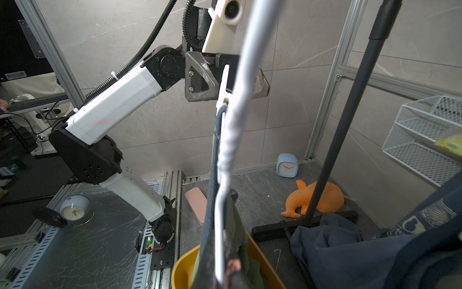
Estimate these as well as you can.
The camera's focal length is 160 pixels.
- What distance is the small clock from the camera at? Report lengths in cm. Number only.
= 73.7
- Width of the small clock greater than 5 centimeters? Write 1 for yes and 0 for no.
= 1
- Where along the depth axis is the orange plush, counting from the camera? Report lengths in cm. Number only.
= 58.1
